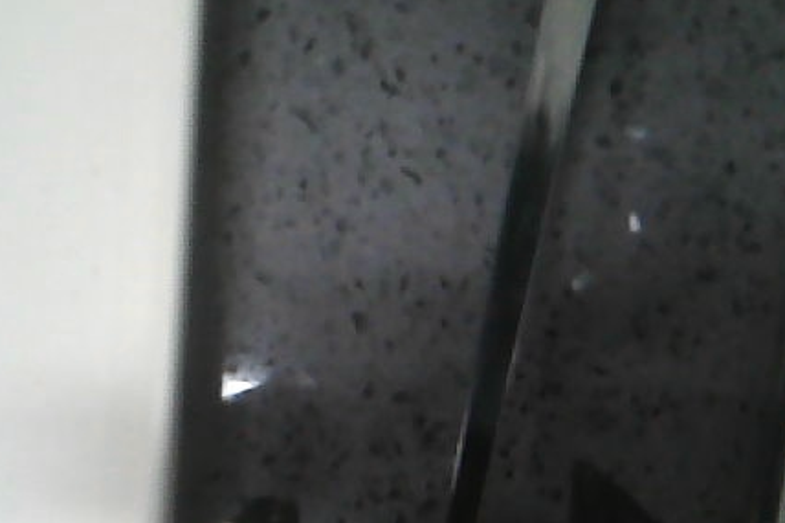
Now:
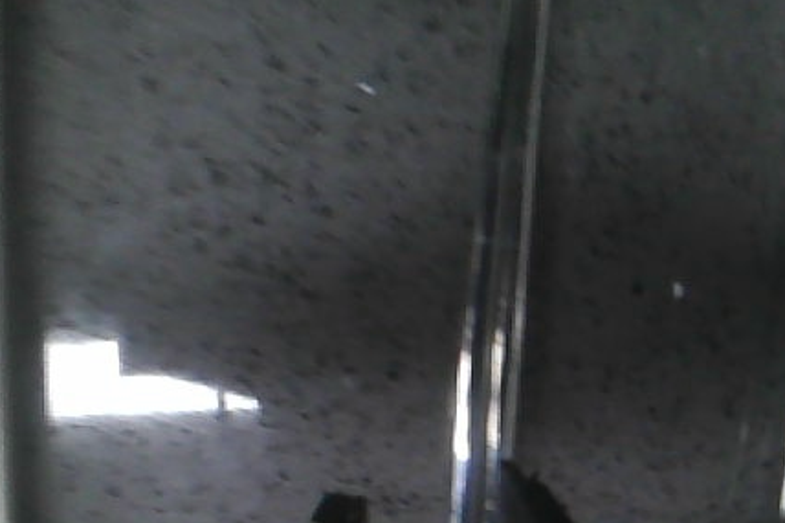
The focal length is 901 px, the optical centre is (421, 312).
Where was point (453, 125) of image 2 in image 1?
[728, 404]
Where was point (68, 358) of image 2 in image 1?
out of view
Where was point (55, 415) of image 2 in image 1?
out of view
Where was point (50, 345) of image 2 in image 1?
out of view
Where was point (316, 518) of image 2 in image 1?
on the gripper
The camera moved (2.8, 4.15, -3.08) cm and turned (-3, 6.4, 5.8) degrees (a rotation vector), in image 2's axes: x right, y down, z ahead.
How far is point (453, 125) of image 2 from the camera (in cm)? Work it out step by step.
Same point in image 1: (728, 404)
Lens distortion: small
Corrected for the turn = (728, 404) rotated by (3, -6.4, -5.8) degrees = (624, 329)
Shift in y = 329 - 125 = 204 px
Pixels from centre = 329 - 312 = 17 px
Depth = (focal length · move down - pixels from centre · move ahead) / shift = (901 · 4.15 - 17 · (-3.08)) / 204 = (3739.15 - (-52.36)) / 204 = 3791.51 / 204 = 18.6 cm
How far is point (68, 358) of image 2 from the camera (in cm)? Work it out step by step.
Same point in image 1: out of view, so can't triangulate
Depth by eye ≈ 18.5 cm
